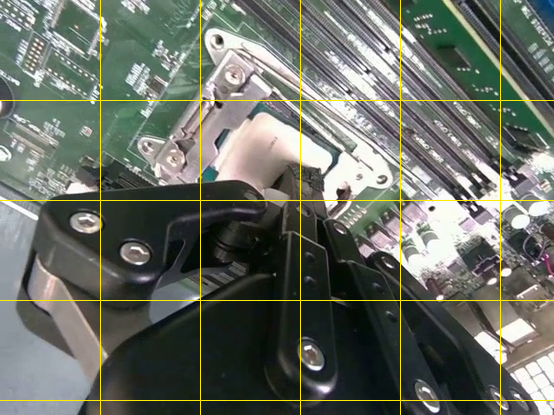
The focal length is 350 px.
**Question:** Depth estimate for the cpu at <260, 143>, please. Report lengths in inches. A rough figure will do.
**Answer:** Its depth is about 6 inches.

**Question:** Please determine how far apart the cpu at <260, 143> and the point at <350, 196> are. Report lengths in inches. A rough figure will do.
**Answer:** ~2 inches

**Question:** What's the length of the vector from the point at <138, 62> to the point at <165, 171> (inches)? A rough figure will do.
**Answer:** Best guess: 2 inches.

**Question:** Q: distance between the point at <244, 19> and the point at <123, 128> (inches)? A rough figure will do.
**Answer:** Approximately 3 inches.

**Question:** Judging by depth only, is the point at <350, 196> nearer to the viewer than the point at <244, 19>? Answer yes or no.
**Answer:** no

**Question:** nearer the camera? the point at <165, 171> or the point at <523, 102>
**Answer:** The point at <523, 102> is nearer the lens.

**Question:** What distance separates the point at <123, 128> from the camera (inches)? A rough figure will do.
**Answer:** That's 6 inches.

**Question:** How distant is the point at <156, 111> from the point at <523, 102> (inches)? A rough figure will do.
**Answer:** It's about 5 inches.

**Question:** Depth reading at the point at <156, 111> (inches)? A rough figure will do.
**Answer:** It's about 6 inches away.

